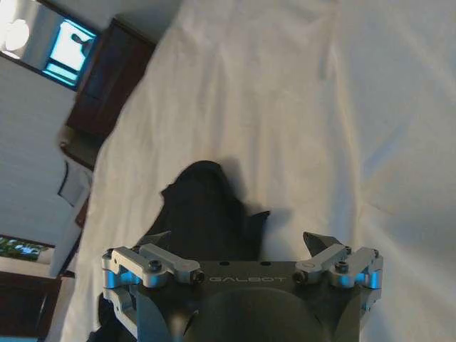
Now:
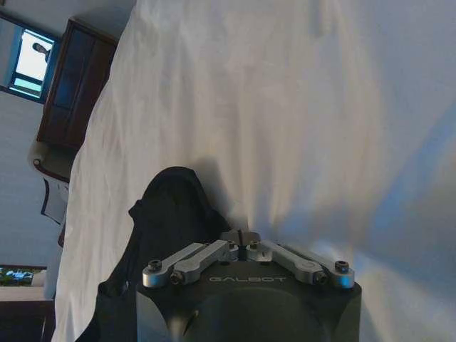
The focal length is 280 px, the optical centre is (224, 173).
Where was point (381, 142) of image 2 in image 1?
[350, 156]
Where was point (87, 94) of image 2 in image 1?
[117, 87]
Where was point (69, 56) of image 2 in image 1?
[106, 51]
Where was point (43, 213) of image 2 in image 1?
[59, 194]
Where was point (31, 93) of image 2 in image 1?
[65, 80]
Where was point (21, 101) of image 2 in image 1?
[56, 87]
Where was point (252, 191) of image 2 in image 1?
[263, 183]
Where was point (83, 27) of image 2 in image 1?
[124, 26]
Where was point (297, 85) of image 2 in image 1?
[305, 112]
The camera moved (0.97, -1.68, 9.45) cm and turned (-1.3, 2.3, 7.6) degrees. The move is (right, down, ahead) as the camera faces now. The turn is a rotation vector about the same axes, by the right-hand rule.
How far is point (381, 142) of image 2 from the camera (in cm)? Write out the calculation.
Same point in image 1: (350, 156)
Lens distortion: small
With the camera's turn undone = (350, 156) rotated by (1.3, -2.3, -7.6) degrees = (333, 134)
Parallax in x = 333 - 381 = -48 px
Pixels from centre = 333 - 224 = 109 px
Depth = (focal length × move right - pixels from centre × move ahead) / parallax = (280 × 0.97 - 109 × 9.45) / (-48) = (271.6 - 1030.05) / (-48) = -758.45 / (-48) = 15.8 cm
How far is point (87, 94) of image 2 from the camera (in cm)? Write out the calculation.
Same point in image 1: (117, 87)
Lens distortion: small
With the camera's turn undone = (117, 87) rotated by (1.3, -2.3, -7.6) degrees = (92, 95)
Parallax in x = 92 - 87 = 5 px, too small to triangulate
Estimated depth ≈ 259.7 cm
